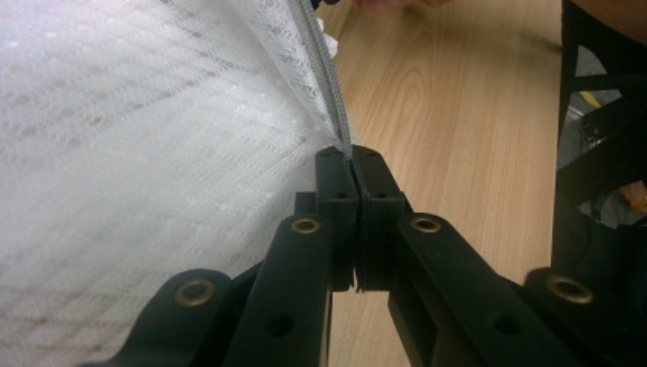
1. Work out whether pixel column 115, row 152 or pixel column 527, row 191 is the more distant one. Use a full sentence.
Between pixel column 115, row 152 and pixel column 527, row 191, the greater distance from the camera belongs to pixel column 527, row 191.
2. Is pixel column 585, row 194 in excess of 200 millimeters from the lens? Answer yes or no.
Yes
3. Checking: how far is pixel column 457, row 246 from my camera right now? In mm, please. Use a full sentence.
In this image, the depth of pixel column 457, row 246 is roughly 67 millimeters.
